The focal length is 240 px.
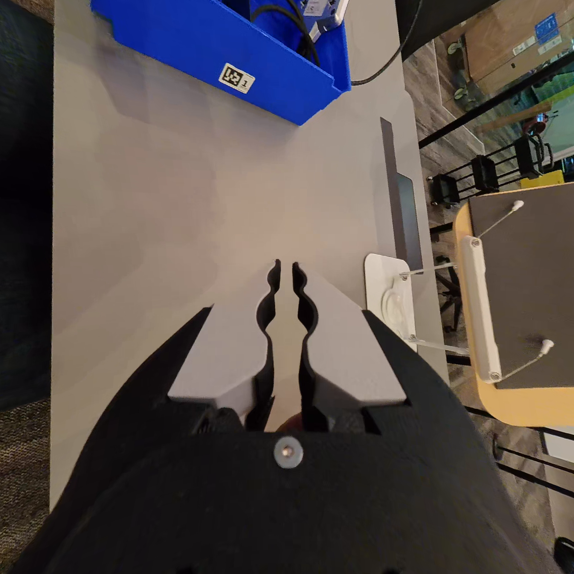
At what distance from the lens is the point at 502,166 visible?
3.869 m

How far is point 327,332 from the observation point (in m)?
0.085

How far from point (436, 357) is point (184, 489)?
70.2cm

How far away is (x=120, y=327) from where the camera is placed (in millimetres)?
242

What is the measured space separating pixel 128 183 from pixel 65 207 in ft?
0.204

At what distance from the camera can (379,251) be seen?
516 mm

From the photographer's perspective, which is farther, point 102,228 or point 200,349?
point 102,228

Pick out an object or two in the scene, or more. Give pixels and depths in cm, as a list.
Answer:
- grey table (186,201): 29.4 cm

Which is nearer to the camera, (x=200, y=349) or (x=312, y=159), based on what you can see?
(x=200, y=349)

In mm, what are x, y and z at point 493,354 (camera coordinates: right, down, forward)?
(287, 93, 334)

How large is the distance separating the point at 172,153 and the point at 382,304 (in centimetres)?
43.4

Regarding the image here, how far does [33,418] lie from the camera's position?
680 millimetres

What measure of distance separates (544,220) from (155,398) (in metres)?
0.513

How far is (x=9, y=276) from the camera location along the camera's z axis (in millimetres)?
228

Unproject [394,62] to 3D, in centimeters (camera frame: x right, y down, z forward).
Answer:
(29.8, -62.2, 66.9)

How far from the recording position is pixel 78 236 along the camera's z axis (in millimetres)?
231

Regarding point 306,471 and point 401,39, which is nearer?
point 306,471

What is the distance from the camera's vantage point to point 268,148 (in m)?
0.376
